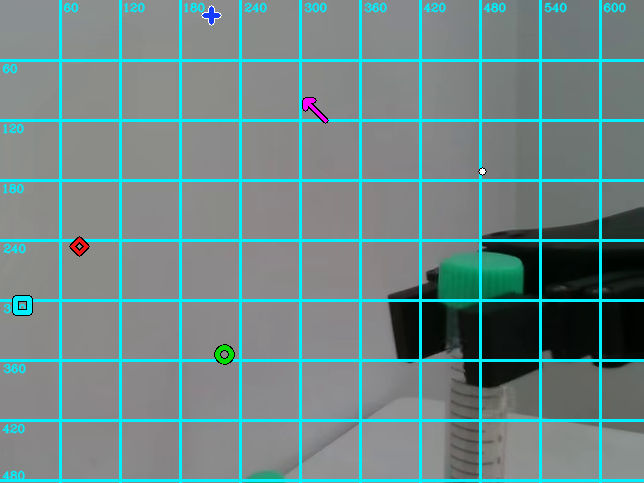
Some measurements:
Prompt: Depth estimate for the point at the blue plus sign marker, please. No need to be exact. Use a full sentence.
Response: From the lens, the point at the blue plus sign marker is about 41 cm away.

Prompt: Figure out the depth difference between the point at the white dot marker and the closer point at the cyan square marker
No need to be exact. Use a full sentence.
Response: From the camera, the point at the white dot marker is more distant than the point at the cyan square marker by 40 cm.

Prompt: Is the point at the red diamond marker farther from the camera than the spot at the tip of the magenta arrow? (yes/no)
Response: no

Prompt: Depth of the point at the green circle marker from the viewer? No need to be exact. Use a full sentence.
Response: The z-distance from the camera to the point at the green circle marker is 43 cm.

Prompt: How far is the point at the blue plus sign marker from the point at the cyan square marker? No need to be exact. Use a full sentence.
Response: The direct distance between the point at the blue plus sign marker and the point at the cyan square marker works out to 22 cm.

